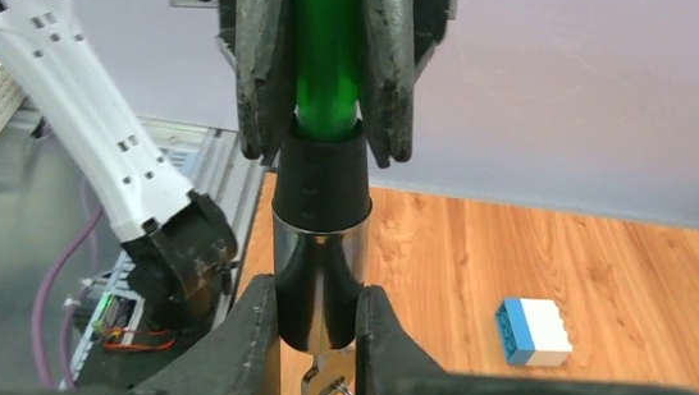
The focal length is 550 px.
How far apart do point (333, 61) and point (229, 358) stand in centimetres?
5.3

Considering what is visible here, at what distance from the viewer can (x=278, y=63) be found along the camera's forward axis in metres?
0.084

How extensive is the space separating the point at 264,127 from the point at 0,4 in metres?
0.398

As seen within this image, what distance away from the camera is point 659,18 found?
2.073ft

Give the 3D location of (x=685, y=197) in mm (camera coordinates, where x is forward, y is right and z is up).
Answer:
(797, 487, -1)

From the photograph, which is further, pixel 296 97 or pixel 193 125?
pixel 193 125

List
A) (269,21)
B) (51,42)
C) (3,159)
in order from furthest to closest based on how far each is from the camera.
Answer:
(3,159) > (51,42) > (269,21)

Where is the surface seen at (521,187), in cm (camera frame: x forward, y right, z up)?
(80.4, 25.0, 1.4)

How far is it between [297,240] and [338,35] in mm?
44

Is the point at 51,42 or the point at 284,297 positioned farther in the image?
the point at 51,42

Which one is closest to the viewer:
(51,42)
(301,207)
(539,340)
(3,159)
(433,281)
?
(301,207)

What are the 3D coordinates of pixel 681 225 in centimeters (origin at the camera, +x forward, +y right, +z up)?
(81.0, 49.1, -4.2)

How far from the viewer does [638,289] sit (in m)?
0.665

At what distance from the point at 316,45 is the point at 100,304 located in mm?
533

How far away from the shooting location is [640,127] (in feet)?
2.379

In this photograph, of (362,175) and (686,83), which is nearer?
(362,175)

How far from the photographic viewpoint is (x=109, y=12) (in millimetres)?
671

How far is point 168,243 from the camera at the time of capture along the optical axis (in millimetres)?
439

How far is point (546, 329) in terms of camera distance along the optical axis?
0.563m

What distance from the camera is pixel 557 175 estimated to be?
0.786 m

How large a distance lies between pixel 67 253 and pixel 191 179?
0.185 m

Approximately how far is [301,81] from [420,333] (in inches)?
20.25

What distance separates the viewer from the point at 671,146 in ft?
2.434
